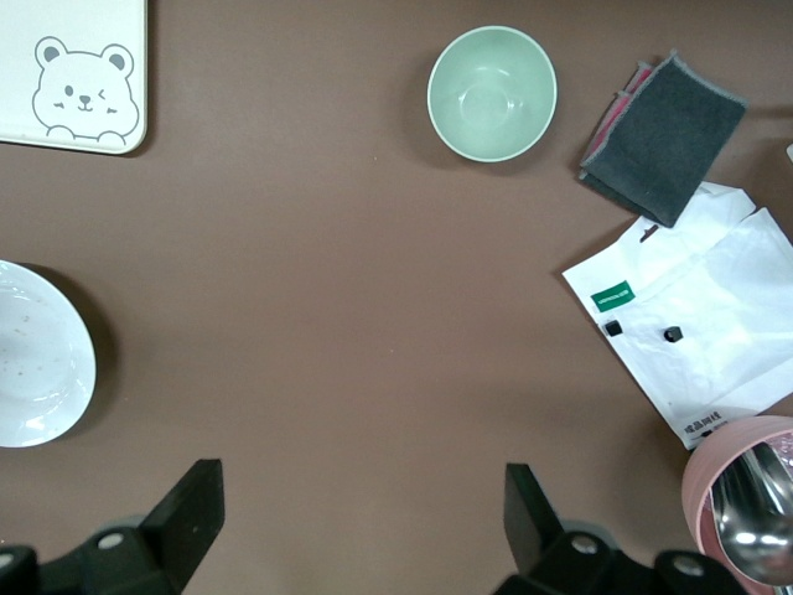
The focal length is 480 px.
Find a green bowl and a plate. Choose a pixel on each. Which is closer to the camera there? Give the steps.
Green bowl: at (491, 92), depth ≈ 48.7 cm
Plate: at (47, 360), depth ≈ 57.0 cm
Compare the depths: 48.7 < 57.0
Closer to the camera: green bowl
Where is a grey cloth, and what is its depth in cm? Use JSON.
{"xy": [662, 143], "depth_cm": 48.5}
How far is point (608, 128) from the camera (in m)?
0.481
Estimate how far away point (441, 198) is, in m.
0.521
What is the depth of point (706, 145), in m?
0.488
